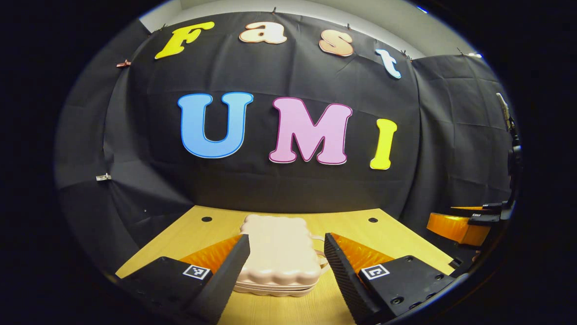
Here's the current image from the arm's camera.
(1) So how far is the surface at (412, 164) from the surface at (227, 161)?
Solution: 107.3 cm
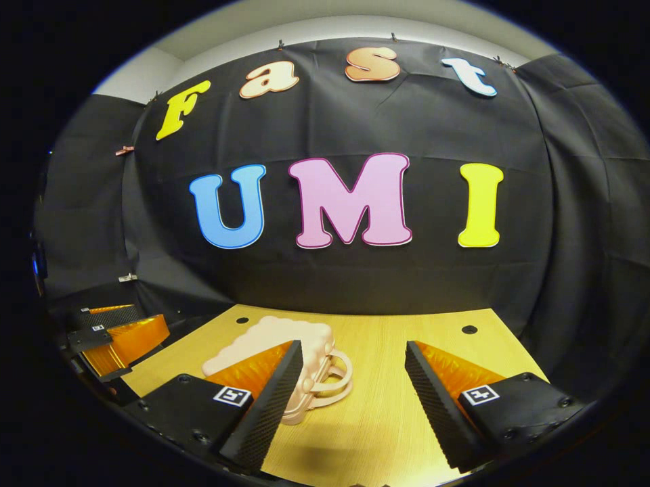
(2) So how far is the surface at (265, 146) from the surface at (450, 117)?
Solution: 60.7 cm
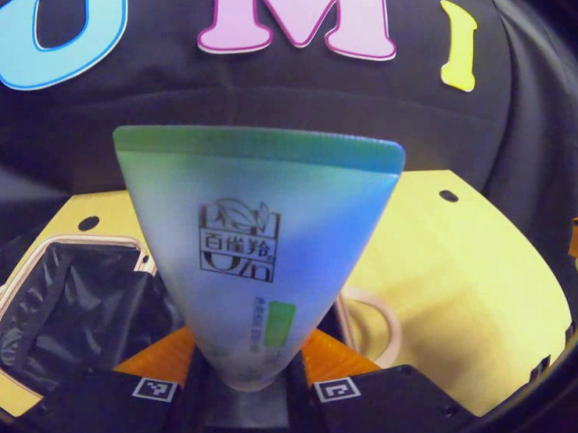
(3) So how far is the surface at (230, 338) from the surface at (200, 325)?
Solution: 1.1 cm
